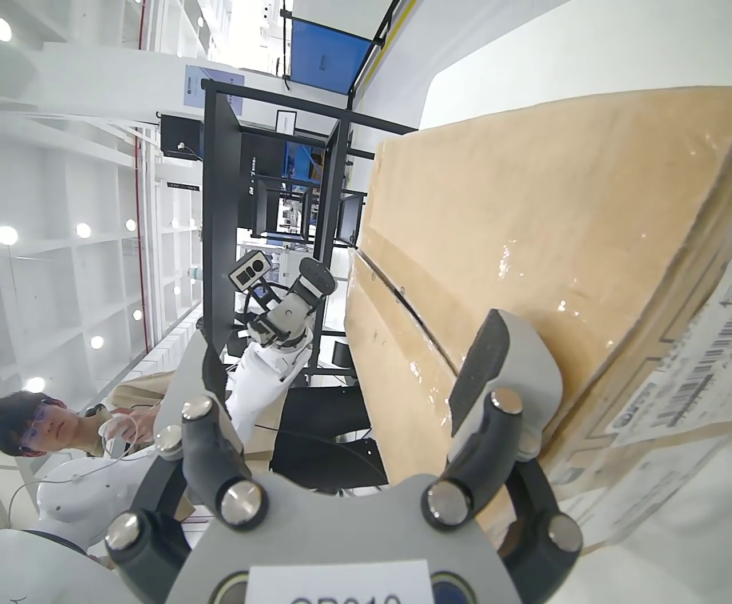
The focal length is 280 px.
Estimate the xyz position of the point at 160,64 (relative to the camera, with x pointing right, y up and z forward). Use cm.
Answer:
(-234.9, 290.5, 306.7)

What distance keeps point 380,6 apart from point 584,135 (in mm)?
3654

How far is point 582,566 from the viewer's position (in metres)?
0.208

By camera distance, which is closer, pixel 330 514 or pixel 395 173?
pixel 330 514

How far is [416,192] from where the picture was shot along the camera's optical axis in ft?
0.618

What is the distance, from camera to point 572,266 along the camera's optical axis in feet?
0.254

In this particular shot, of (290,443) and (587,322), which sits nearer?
(587,322)

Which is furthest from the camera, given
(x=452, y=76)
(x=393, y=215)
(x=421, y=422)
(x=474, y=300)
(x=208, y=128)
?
(x=208, y=128)

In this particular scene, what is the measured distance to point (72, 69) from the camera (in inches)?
113.73

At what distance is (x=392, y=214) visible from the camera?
23.4 centimetres

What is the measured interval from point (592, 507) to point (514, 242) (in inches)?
4.75

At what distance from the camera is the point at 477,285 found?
123mm

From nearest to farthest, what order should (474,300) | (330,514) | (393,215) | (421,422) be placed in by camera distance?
1. (330,514)
2. (474,300)
3. (421,422)
4. (393,215)

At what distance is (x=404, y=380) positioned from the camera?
0.194 metres

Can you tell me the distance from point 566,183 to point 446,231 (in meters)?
0.071

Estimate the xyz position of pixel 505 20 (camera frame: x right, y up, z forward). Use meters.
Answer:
(0.698, 1.338, 1.159)

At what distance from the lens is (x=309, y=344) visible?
1.745 feet

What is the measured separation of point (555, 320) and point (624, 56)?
0.952 ft

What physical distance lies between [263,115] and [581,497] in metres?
4.275

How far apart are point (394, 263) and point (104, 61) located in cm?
499.2

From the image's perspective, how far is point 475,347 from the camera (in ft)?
0.297

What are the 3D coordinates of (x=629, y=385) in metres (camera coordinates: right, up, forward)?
(0.072, -0.021, 0.069)

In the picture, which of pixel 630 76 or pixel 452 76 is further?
pixel 452 76
